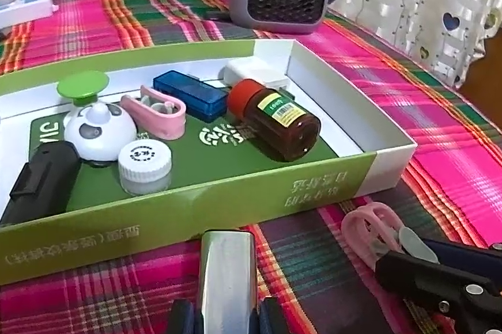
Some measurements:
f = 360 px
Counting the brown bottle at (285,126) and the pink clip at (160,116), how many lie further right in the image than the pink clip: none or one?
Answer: one
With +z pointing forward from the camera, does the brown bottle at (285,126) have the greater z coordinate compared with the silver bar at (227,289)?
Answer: yes
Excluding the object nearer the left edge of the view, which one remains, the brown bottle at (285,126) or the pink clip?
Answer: the brown bottle
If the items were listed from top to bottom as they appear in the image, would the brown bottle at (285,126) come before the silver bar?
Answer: yes
